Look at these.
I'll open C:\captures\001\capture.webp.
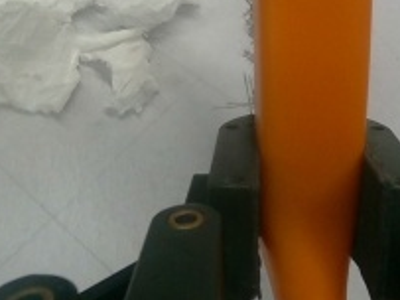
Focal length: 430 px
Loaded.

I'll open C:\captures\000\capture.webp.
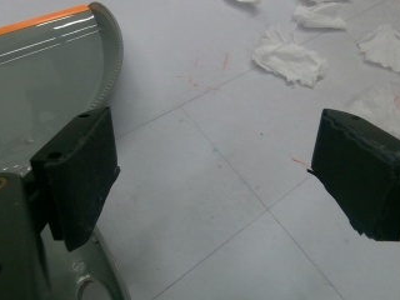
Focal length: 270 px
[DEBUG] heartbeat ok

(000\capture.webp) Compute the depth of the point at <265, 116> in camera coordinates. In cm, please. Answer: 19.8 cm
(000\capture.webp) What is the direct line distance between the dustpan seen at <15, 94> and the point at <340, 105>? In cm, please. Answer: 23.8 cm
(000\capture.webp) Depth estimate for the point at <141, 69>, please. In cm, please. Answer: 21.1 cm
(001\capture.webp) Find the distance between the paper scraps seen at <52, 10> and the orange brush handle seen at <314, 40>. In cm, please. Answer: 20.8 cm
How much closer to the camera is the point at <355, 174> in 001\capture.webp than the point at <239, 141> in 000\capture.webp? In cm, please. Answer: 10.0 cm
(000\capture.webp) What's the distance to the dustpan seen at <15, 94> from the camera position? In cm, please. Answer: 18.7 cm
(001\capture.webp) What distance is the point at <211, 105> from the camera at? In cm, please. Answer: 20.8 cm
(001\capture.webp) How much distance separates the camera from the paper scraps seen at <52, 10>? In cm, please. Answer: 24.9 cm
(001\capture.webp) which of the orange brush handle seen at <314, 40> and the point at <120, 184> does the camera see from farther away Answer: The point at <120, 184>
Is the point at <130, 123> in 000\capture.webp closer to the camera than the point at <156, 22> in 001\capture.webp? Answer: Yep
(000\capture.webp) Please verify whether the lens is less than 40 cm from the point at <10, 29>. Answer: Yep
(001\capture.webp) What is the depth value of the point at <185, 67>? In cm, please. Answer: 22.1 cm
